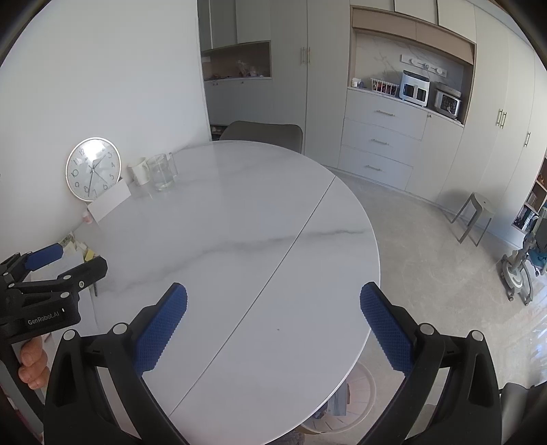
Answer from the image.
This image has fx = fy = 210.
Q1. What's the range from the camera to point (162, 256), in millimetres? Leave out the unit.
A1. 506

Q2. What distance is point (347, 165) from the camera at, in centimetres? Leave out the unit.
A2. 209.7

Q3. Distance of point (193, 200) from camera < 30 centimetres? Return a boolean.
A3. false

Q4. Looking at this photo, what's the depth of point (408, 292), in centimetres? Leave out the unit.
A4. 115.7

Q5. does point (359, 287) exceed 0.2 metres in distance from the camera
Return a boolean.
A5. true

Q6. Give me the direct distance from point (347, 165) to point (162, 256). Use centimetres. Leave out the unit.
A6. 206.5

